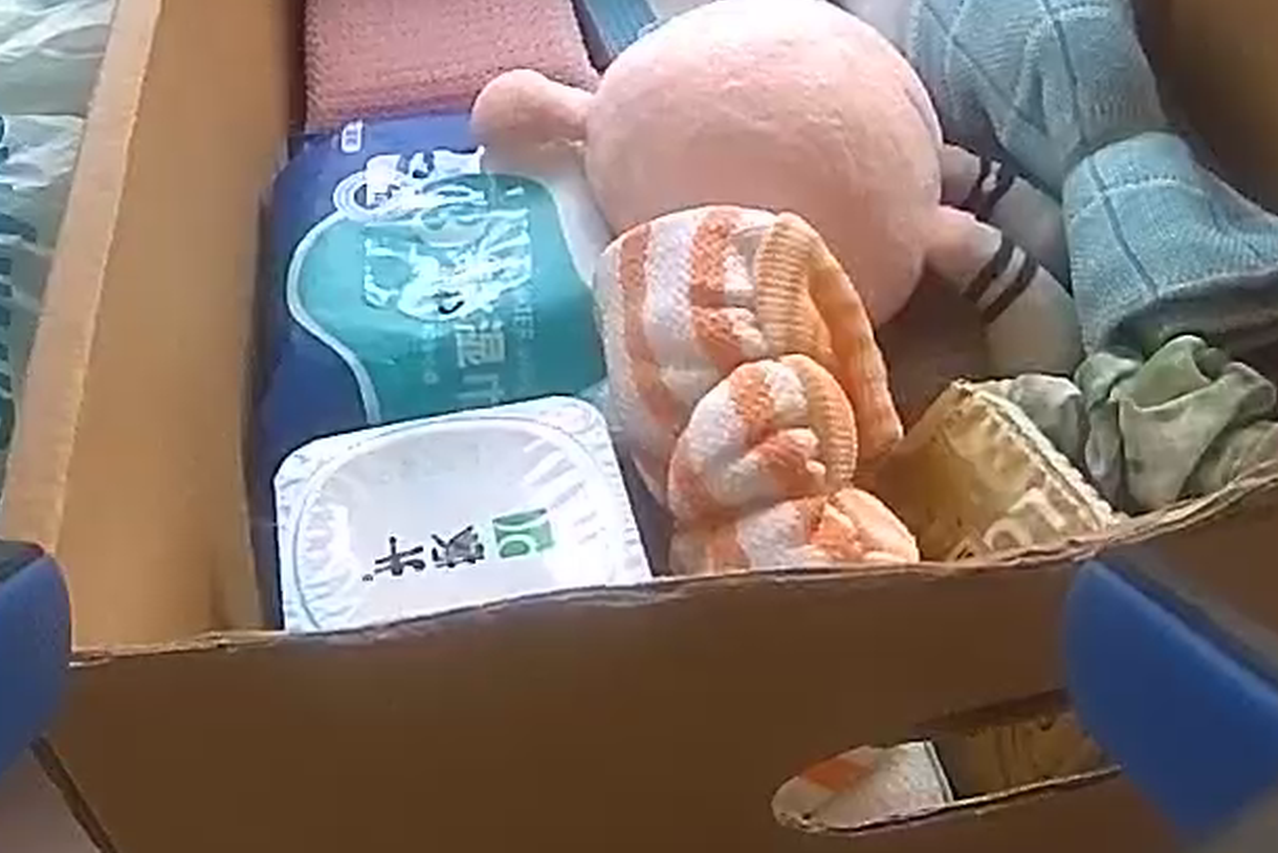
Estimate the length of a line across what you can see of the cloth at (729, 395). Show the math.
Real size ≈ 5.4 cm
Opposite edges: (609, 413), (885, 374)
Apparent size = sqrt((885 - 609)^2 + (413 - 374)^2) = 279 px
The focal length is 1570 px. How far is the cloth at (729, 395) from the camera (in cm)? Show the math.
Depth = focal length * real size / apparent size = 1570 * 5.4 / 279 = 30.4 cm
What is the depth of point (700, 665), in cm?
20.6
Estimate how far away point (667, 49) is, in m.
0.376
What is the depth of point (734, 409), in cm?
28.3
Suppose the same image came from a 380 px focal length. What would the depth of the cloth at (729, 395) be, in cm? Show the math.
Depth = focal length * real size / apparent size = 380 * 5.4 / 279 = 7.4 cm
